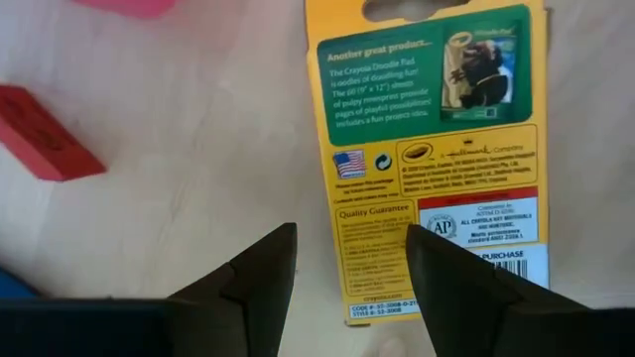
Let me know the depth of point x=446, y=286.
(A) 16 millimeters
(B) 77 millimeters
(C) 7 millimeters
(D) 35 millimeters

(B) 77 millimeters

If I'm looking through this camera, how far away is point x=47, y=232?
(A) 258 millimeters
(B) 132 millimeters

(B) 132 millimeters

please estimate depth for point x=561, y=228
(A) 80 millimeters
(B) 55 millimeters
(C) 115 millimeters

(C) 115 millimeters

